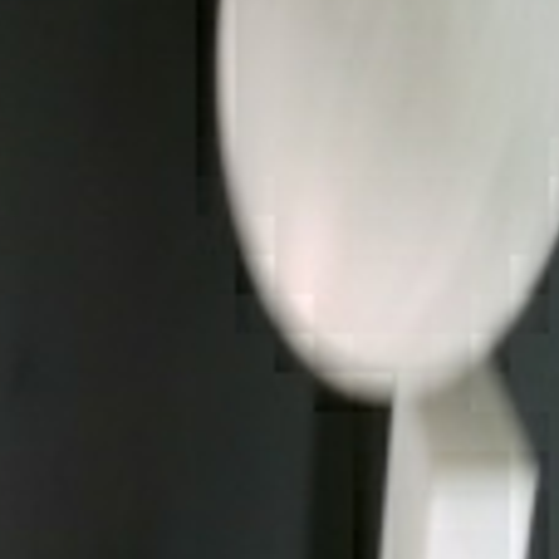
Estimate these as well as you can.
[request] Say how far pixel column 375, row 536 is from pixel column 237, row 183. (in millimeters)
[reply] It's about 86 mm.
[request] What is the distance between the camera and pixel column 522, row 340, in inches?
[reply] Its depth is about 7.2 in.
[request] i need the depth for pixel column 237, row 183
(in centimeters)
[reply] 12.3 cm or so.
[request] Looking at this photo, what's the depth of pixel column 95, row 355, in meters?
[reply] That's 0.170 m.
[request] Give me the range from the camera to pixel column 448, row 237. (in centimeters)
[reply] I'd say 10.8 cm.
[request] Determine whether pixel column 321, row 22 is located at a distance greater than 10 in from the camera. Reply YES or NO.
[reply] NO
